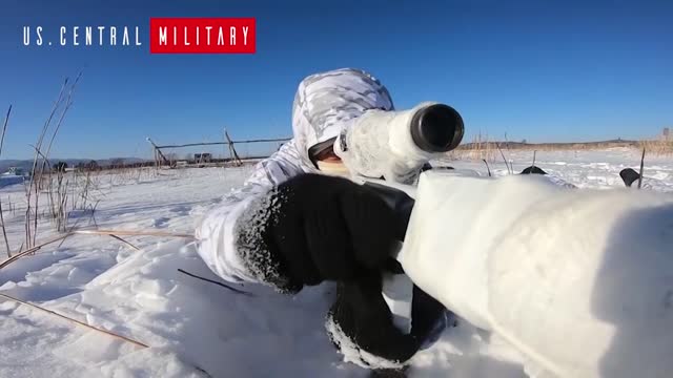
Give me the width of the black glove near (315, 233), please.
0.145 m
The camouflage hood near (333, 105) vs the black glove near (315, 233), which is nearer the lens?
The black glove
